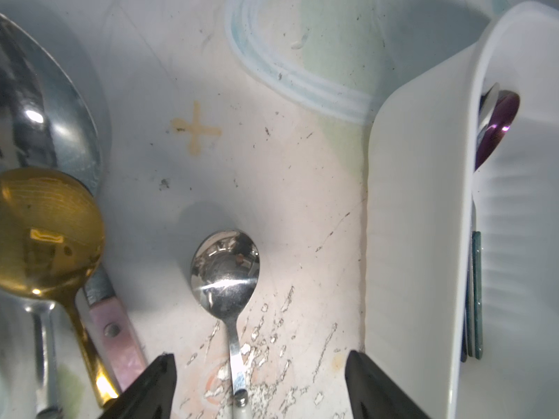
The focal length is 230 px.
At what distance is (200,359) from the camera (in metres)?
0.123

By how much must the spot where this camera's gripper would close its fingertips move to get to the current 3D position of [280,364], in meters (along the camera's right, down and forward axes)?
(0.007, 0.039, 0.054)

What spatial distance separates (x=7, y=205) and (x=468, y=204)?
0.570 ft

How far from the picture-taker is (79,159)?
0.084 meters

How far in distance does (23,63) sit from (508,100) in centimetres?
26.6

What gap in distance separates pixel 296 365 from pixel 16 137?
17.3 cm

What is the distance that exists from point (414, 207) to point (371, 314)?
0.251ft

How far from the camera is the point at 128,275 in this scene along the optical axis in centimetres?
10.5

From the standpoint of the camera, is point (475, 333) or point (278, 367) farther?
point (475, 333)

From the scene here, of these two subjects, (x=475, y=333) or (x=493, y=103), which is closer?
(x=493, y=103)

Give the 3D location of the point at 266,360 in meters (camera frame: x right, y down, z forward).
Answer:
(-0.009, 0.088, 0.142)

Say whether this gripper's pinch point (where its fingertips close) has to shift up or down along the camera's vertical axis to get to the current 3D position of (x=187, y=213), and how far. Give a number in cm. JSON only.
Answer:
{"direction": "up", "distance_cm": 5.2}

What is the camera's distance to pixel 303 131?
14.1 centimetres

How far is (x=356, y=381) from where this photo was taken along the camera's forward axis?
3.27 inches

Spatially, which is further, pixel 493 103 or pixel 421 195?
pixel 493 103

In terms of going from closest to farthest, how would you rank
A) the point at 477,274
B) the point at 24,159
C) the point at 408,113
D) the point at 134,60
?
the point at 24,159 < the point at 134,60 < the point at 408,113 < the point at 477,274

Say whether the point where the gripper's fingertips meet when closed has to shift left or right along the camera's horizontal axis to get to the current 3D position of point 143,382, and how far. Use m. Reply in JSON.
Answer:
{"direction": "left", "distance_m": 0.036}

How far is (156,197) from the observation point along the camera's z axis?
0.109m

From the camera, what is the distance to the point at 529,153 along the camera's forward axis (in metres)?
0.200

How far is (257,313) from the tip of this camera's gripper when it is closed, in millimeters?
45

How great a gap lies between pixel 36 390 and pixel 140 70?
0.139 metres

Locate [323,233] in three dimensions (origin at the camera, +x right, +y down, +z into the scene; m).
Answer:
(0.028, 0.015, 0.153)

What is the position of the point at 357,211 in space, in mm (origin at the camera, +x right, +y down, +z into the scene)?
(52, 2, 164)

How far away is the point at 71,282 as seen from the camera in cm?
8.3

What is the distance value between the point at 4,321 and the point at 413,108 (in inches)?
8.05

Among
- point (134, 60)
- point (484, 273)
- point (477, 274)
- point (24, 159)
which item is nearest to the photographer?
point (24, 159)

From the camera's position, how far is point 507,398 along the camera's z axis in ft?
0.638
